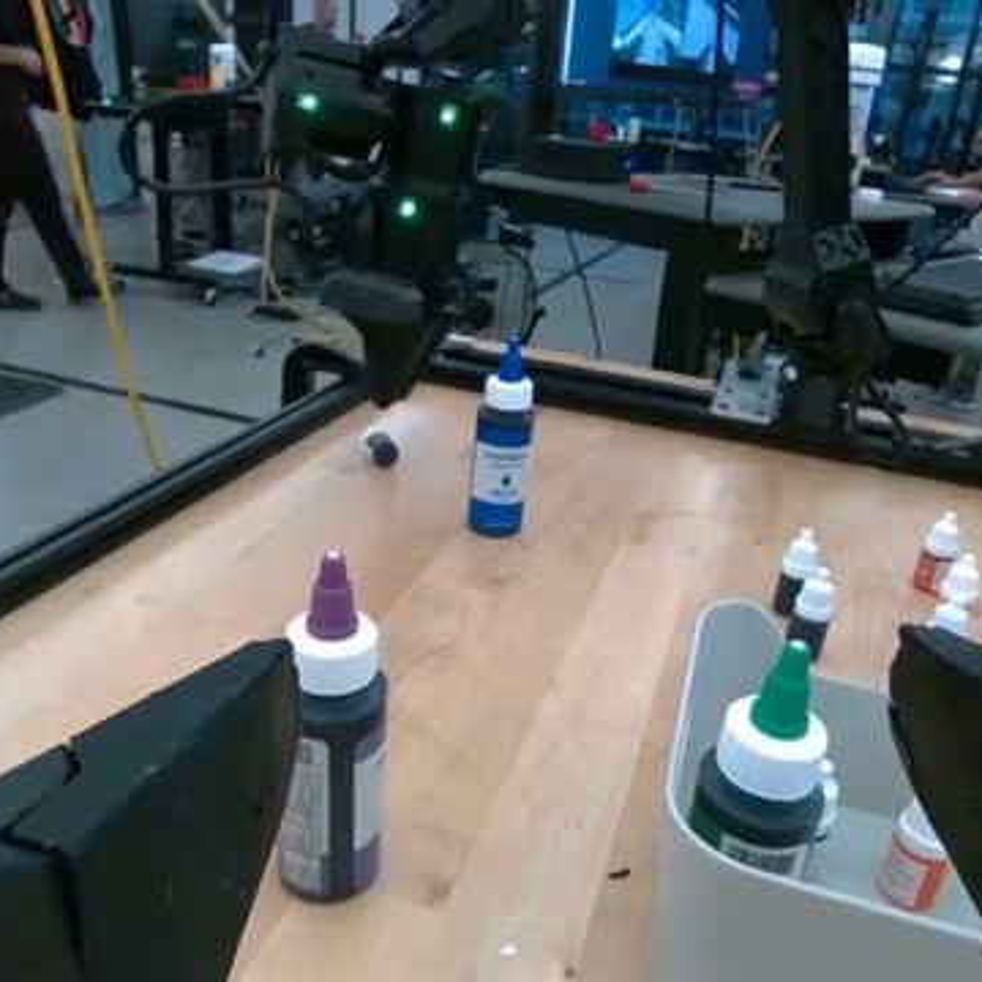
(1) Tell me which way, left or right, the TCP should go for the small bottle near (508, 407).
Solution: Left
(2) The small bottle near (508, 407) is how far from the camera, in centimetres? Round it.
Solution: Approx. 49cm
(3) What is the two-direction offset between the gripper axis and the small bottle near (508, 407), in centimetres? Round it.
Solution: 1cm to the left, then 6cm down
